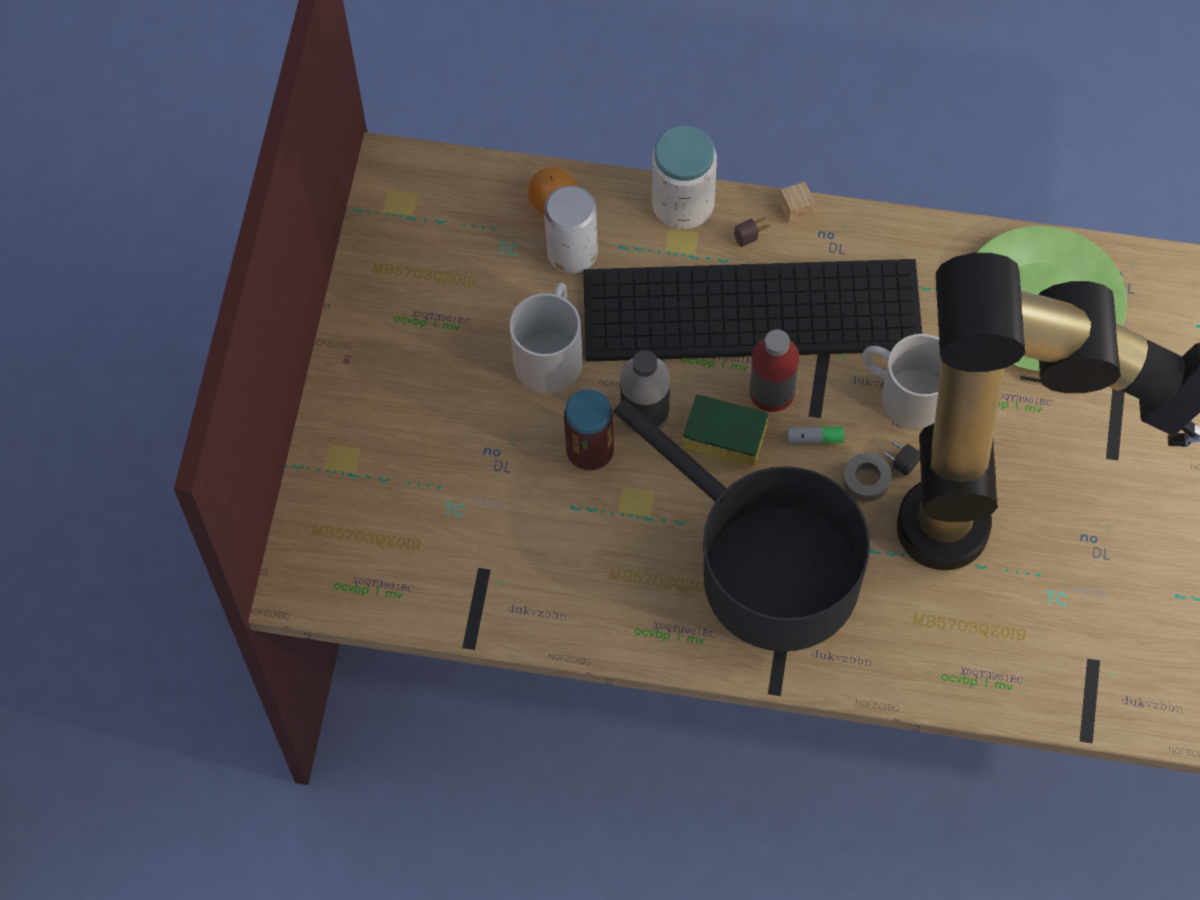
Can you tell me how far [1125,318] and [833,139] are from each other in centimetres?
97.6

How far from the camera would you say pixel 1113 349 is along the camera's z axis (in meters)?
2.817

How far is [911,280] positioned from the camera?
335.7 cm

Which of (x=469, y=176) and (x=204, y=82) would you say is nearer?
(x=469, y=176)

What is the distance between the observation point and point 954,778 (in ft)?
12.332

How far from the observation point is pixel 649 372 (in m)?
3.163

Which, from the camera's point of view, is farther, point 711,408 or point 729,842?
point 729,842

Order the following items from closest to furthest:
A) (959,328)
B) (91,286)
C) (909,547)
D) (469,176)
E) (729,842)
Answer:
1. (959,328)
2. (909,547)
3. (469,176)
4. (729,842)
5. (91,286)

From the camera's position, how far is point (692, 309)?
10.974 feet

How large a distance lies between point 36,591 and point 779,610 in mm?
1293

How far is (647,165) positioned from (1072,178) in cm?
68.6

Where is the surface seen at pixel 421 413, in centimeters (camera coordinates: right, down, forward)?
(-22.8, -4.7, 330.5)

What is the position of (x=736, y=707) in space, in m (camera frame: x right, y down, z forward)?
(0.201, 0.379, 3.809)

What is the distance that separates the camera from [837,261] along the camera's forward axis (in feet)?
11.063

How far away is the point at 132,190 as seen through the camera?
13.757 feet

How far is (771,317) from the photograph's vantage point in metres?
3.335

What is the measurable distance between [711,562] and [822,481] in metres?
0.179
